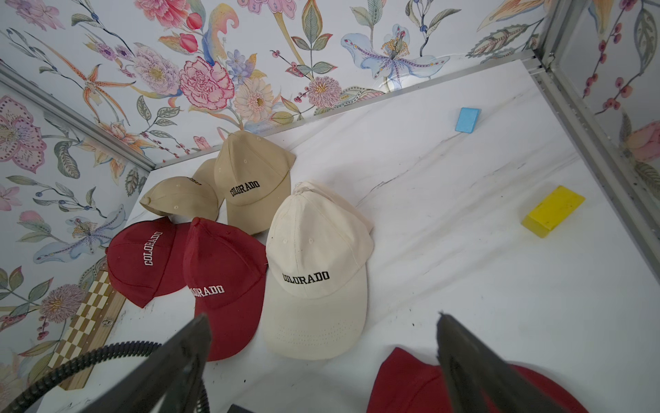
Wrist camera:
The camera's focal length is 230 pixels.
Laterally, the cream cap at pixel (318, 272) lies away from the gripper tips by 8 millimeters to the left.
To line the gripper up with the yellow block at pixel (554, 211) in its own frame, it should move 298 millimeters to the right and 59 millimeters down.
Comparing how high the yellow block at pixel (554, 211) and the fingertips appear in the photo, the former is higher.
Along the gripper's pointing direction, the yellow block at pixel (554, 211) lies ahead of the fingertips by 199 millimeters.
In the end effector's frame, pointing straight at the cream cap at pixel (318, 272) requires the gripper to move down.
